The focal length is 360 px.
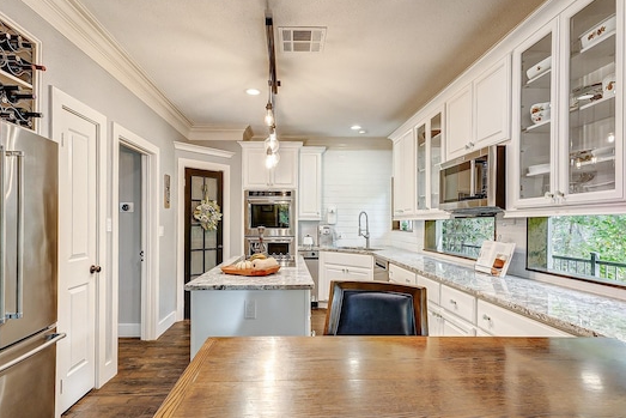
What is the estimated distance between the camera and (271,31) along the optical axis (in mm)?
2298

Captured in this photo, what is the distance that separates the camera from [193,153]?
4.67 m

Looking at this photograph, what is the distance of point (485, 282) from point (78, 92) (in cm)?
301

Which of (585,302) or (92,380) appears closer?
(585,302)

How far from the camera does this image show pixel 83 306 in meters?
2.52

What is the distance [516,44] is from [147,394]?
352cm

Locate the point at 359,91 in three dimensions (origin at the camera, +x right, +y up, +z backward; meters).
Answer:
(0.47, 1.17, -3.60)

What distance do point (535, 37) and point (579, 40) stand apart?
31cm

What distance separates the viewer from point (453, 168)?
298cm

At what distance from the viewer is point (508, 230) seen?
273 cm

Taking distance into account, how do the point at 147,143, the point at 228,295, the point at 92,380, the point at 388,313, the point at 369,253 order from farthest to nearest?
the point at 369,253
the point at 147,143
the point at 92,380
the point at 228,295
the point at 388,313

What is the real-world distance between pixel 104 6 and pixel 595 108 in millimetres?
2814

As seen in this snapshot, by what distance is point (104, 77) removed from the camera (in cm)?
280

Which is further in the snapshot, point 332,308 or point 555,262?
point 555,262

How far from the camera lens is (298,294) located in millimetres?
2260

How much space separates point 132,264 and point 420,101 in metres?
3.60

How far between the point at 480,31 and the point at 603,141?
1.25m

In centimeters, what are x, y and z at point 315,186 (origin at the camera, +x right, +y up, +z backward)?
(4, 33, -530)

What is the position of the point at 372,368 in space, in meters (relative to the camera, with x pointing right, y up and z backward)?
(0.15, -0.40, -0.87)

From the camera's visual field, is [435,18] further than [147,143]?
No

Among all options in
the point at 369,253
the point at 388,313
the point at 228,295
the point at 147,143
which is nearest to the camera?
the point at 388,313

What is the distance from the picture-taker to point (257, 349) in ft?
3.32

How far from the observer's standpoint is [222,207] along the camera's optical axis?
4.97 metres
